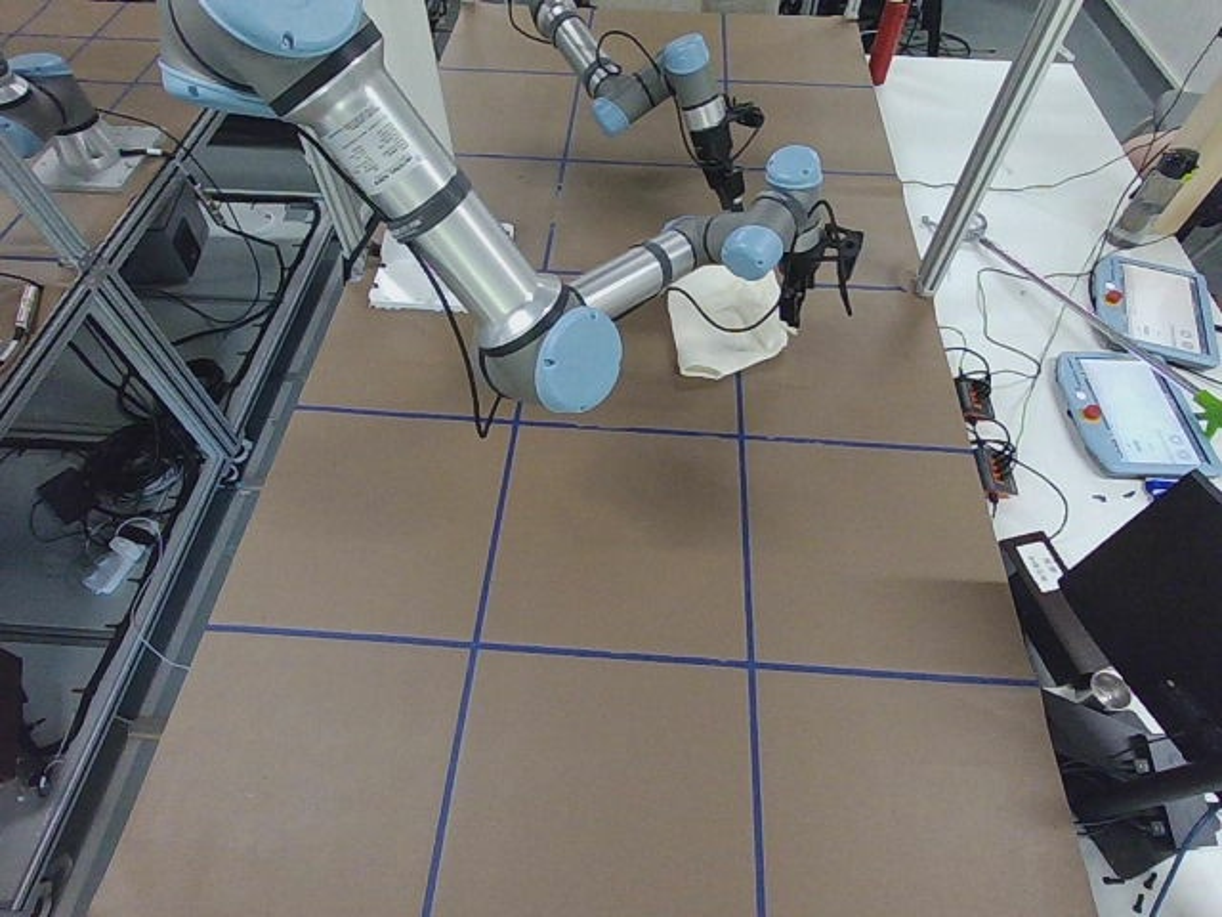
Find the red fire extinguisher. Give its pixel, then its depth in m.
(883, 56), 2.062 m
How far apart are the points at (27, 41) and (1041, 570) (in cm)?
295.5
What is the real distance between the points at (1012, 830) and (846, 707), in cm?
23.3
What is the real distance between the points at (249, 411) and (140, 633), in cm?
72.7
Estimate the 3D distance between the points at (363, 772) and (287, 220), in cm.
240.9
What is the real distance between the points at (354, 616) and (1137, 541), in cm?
105.7
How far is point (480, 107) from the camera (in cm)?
184.7
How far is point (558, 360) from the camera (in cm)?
74.6
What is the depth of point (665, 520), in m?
1.141
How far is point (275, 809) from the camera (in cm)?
89.9
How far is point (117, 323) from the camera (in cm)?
163.5
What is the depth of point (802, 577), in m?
1.086
